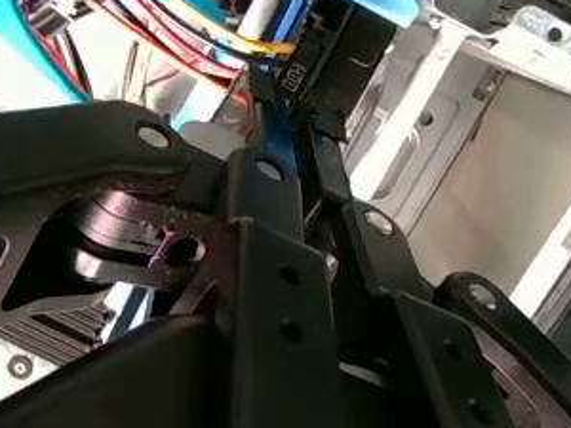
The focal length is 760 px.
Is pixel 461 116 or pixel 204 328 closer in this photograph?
pixel 204 328

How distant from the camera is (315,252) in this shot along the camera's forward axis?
10.2cm

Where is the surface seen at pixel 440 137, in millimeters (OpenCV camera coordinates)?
(67, -33, 331)

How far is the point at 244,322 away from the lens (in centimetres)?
8.3

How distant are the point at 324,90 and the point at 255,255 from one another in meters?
0.083

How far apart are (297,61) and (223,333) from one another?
97 mm

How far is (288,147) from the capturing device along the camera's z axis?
5.33 inches

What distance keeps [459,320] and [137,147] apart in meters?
0.051

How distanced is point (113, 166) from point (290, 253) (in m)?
0.026

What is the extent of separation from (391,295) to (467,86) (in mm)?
236

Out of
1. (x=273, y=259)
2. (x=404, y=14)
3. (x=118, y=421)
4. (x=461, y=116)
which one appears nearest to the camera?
(x=118, y=421)

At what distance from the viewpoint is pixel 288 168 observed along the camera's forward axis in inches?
5.01

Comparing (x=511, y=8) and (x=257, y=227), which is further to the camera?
(x=511, y=8)

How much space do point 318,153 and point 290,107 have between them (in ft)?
0.057

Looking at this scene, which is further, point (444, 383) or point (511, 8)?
point (511, 8)

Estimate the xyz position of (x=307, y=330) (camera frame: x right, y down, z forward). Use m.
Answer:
(0.002, 0.013, 0.087)

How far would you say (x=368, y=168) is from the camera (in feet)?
0.575

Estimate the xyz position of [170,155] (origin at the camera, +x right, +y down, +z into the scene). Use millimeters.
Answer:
(-17, -9, 111)

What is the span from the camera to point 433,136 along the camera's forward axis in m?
0.330

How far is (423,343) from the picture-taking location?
0.315 ft

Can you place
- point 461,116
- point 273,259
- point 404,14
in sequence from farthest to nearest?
point 461,116 > point 404,14 > point 273,259

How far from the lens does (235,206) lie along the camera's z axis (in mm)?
109

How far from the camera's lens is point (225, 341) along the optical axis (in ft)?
0.271
